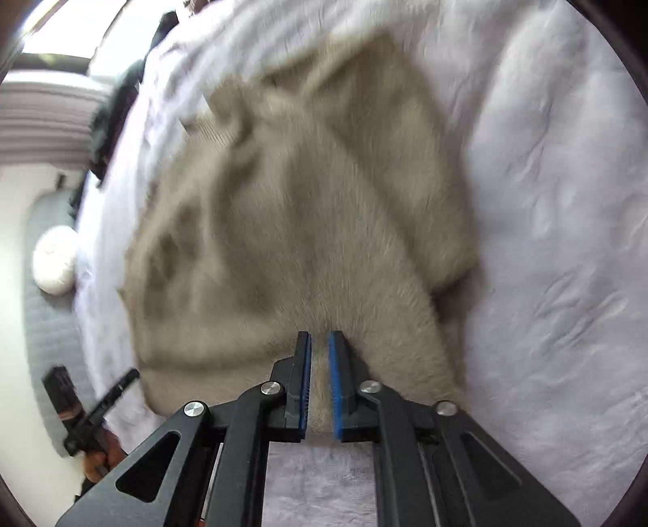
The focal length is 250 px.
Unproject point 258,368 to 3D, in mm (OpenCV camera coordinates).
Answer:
(-40, 62, 156)

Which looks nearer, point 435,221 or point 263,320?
point 435,221

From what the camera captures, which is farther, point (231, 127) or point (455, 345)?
point (231, 127)

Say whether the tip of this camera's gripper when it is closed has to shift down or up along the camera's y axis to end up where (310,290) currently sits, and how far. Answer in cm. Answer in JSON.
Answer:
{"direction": "up", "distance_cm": 2.9}

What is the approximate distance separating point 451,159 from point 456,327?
7.7 centimetres

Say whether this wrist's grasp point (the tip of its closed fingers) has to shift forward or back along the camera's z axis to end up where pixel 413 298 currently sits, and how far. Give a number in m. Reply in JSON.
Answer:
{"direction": "back", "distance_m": 0.029}

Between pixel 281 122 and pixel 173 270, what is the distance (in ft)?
0.528

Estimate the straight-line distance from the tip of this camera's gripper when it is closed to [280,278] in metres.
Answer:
0.042

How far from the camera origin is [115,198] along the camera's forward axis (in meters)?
0.371

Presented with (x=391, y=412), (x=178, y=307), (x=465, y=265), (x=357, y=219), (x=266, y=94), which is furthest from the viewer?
(x=178, y=307)

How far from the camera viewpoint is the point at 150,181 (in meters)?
0.254

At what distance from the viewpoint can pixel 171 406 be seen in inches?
8.96

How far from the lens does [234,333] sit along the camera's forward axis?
16.1cm

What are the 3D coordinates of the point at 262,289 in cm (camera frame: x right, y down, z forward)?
(-3.3, 0.9, 14.5)

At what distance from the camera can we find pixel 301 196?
0.128 meters

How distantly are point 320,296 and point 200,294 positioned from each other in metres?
0.108

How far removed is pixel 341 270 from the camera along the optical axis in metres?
0.119

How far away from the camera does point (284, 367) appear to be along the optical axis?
95mm

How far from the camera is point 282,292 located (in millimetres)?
139

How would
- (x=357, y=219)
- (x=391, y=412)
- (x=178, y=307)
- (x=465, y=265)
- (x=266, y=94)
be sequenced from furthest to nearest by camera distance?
(x=178, y=307), (x=266, y=94), (x=357, y=219), (x=465, y=265), (x=391, y=412)

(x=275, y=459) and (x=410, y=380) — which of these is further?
(x=275, y=459)

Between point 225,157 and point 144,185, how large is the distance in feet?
0.713

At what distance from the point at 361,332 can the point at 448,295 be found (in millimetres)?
43

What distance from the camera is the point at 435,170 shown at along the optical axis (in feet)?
0.314

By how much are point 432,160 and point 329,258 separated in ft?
0.224

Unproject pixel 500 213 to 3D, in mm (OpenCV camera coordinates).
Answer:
(80, -27, 87)

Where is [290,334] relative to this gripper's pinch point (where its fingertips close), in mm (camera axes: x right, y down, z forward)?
(-17, -3, 8)
